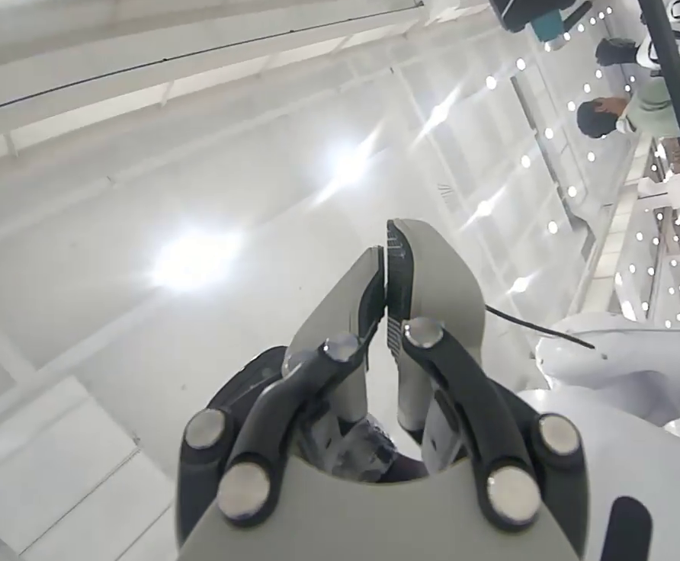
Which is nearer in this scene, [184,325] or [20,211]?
[20,211]

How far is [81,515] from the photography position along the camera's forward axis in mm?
2880

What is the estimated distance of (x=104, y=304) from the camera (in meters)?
3.065

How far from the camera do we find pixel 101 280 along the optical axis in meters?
3.040

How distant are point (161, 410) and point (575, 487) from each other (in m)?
3.799

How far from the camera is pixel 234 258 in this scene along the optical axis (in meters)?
3.575

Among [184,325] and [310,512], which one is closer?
[310,512]

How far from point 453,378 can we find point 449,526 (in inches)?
1.14

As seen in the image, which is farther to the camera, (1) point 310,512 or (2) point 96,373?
(2) point 96,373

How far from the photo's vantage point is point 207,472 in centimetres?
7.1

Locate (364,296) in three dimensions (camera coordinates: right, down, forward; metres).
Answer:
(0.008, 0.005, 0.111)

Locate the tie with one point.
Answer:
[538,328]

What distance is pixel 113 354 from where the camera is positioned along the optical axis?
3.152 m

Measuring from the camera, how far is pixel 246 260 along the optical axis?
3.625 metres

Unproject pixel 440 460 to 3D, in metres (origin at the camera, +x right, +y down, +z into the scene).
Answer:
(0.023, 0.042, 0.087)

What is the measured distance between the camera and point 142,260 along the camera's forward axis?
3.193 m

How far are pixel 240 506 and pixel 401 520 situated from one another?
0.082 feet
